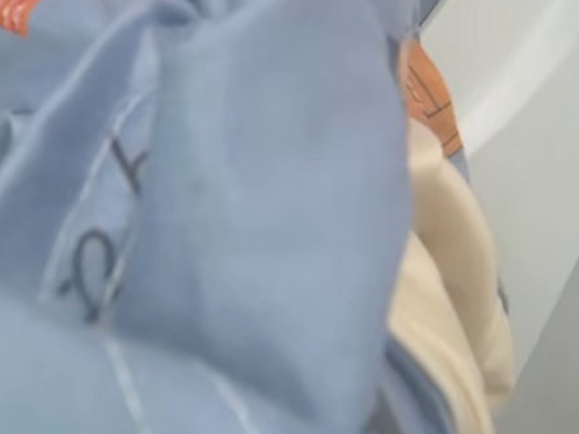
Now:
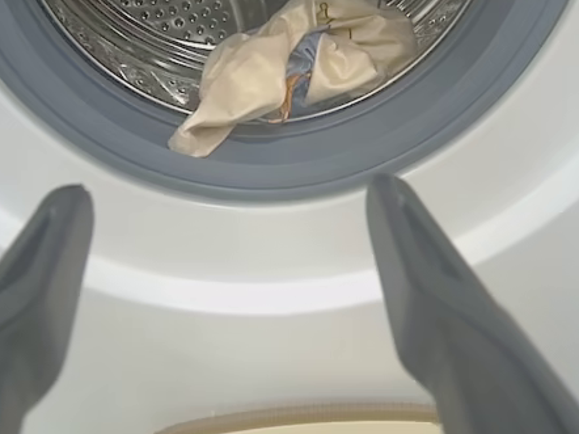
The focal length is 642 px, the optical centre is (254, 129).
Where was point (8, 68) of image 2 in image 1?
out of view
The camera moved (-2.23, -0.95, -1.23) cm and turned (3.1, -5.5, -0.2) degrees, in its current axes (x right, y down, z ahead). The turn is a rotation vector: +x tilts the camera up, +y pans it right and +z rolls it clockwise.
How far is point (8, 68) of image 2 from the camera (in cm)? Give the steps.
Same point in image 1: out of view, so can't triangulate
Estimated depth ≈ 34.9 cm
